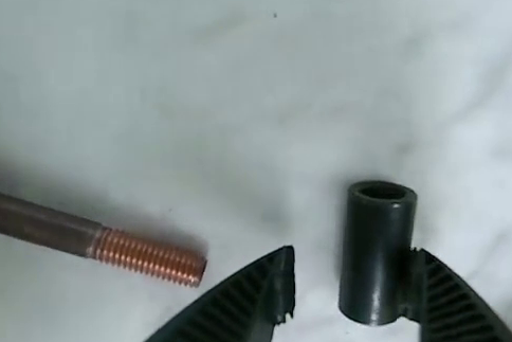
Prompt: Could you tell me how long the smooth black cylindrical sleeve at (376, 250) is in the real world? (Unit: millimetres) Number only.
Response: 37

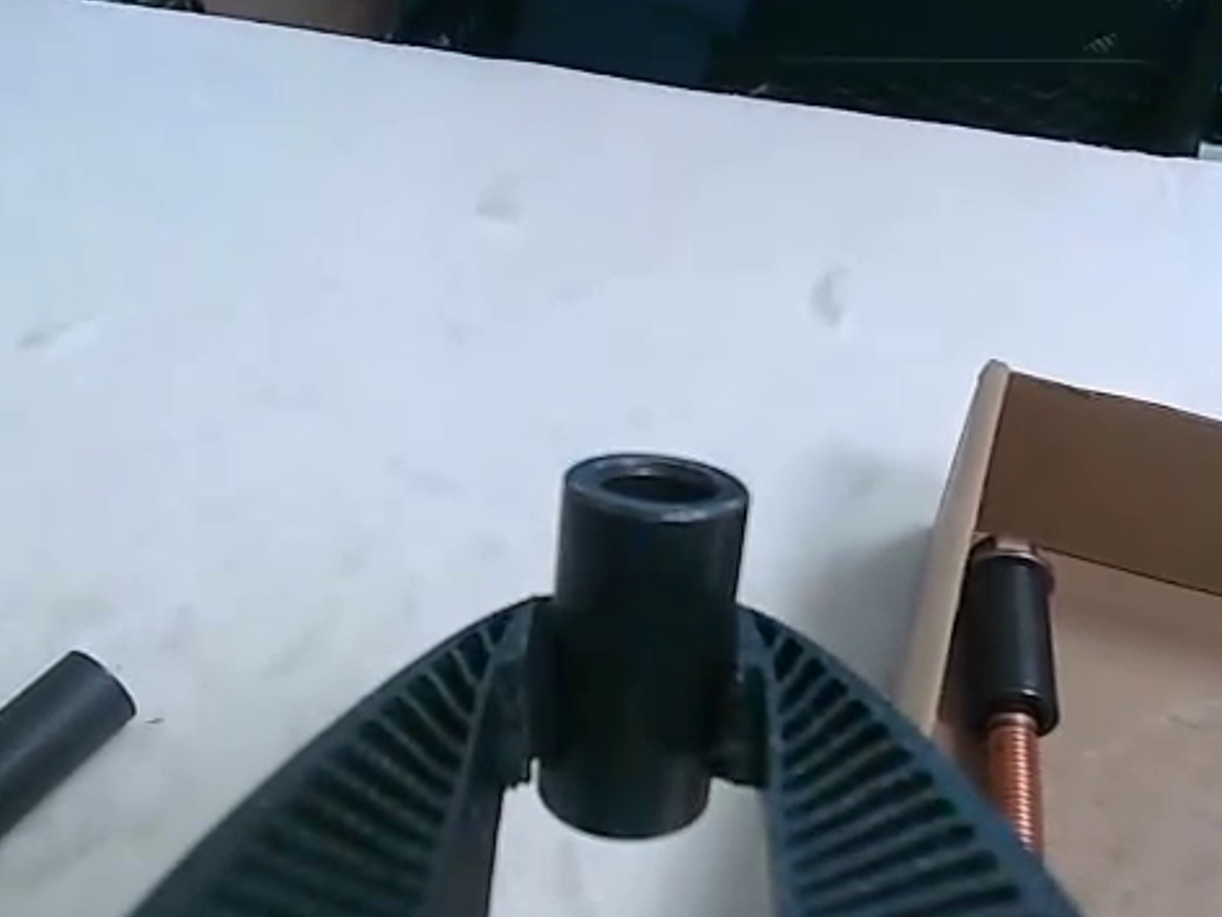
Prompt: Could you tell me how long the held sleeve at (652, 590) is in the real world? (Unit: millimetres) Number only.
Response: 42

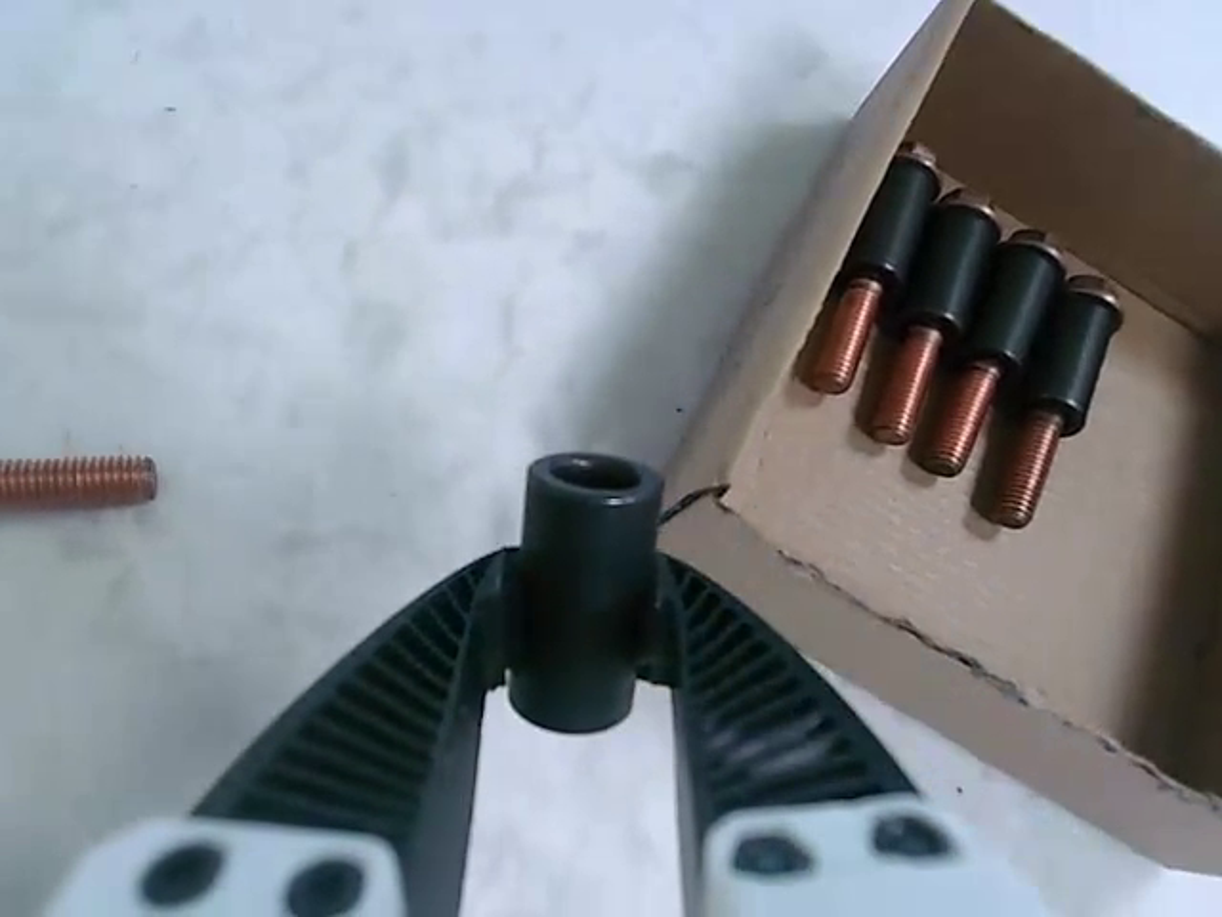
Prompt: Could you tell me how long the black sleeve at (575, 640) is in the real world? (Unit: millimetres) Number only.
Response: 42

